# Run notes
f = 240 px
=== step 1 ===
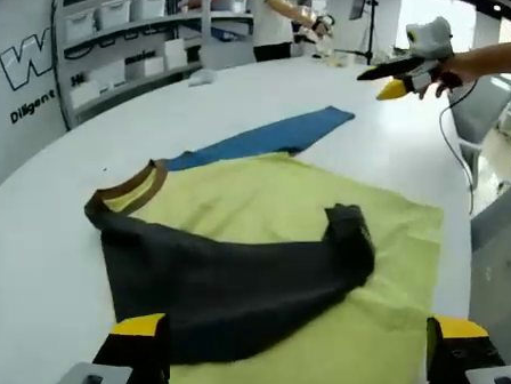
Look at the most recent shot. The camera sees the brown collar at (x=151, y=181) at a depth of 34.3 cm.
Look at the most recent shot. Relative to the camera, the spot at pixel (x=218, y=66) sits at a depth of 134.5 cm.
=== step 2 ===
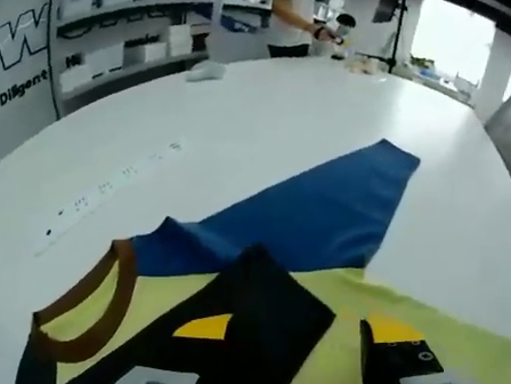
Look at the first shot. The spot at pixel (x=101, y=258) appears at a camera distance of 23.5 cm.
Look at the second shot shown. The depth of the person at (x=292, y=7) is 115.1 cm.
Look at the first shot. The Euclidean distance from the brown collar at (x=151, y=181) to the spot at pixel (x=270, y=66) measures 122.1 cm.
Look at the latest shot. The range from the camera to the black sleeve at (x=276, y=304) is 16.2 cm.
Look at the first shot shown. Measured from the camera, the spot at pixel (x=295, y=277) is 20.0 cm away.
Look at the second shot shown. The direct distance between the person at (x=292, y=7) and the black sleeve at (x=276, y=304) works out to 156.4 cm.
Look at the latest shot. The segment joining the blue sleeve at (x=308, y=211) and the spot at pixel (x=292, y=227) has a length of 2.9 cm.
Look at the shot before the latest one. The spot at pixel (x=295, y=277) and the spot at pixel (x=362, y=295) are 6.1 cm apart.
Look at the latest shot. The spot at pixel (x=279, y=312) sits 15.7 cm from the camera.
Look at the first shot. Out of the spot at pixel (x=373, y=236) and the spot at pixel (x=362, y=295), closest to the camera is the spot at pixel (x=362, y=295).
